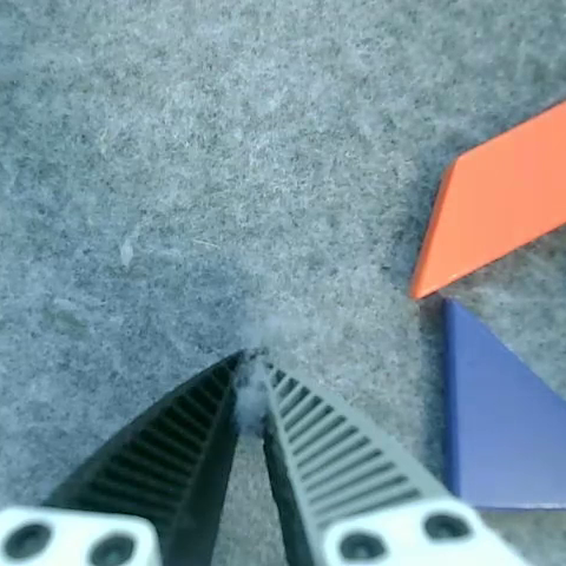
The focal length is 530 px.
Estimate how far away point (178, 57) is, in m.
0.139
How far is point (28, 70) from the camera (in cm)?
14.2
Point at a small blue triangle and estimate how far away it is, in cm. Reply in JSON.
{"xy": [524, 453], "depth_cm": 11.7}
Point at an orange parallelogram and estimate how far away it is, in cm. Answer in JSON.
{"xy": [543, 173], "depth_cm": 12.1}
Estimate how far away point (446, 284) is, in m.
0.130
